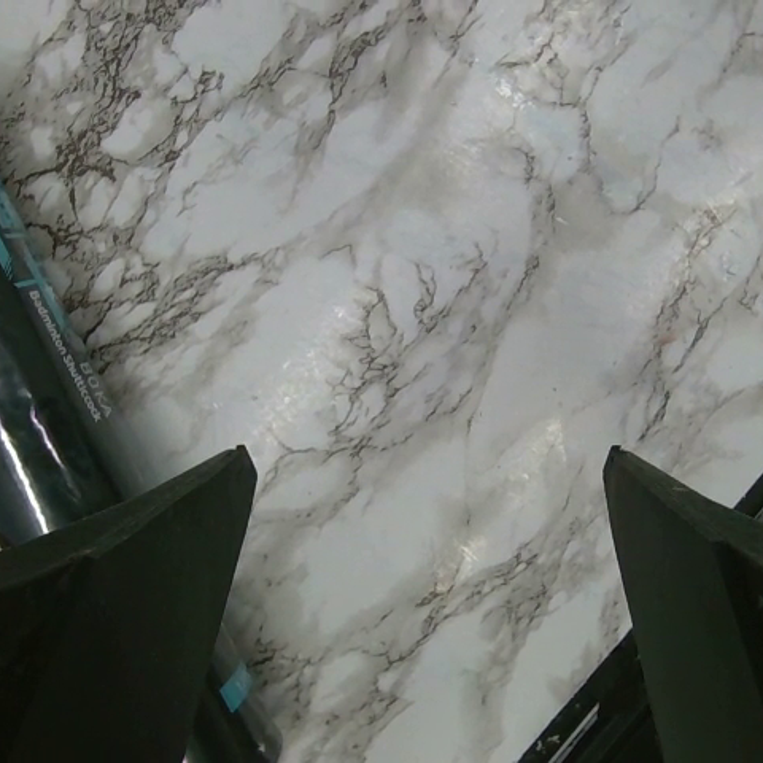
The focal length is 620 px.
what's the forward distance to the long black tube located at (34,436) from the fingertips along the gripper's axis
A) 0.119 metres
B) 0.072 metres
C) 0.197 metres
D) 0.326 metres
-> B
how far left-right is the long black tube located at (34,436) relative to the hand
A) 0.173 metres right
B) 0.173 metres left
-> B
